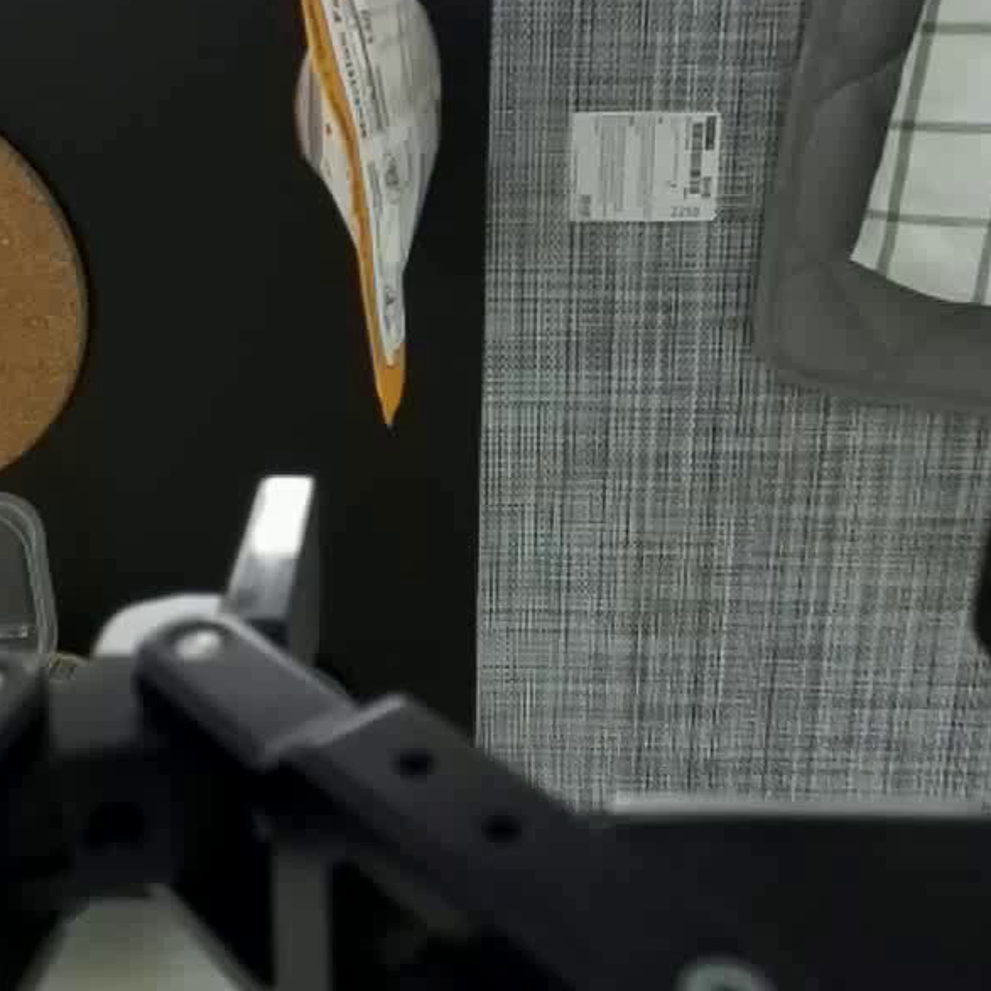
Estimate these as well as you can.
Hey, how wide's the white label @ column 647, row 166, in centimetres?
About 6 cm across.
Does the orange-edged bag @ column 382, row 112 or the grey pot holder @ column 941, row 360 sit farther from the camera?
My answer is the grey pot holder.
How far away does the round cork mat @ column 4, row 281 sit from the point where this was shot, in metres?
Somewhere near 0.53 m.
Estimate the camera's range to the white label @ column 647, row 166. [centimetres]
Around 51 cm.
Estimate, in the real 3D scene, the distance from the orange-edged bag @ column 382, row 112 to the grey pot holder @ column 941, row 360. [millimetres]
Estimated: 283 mm.
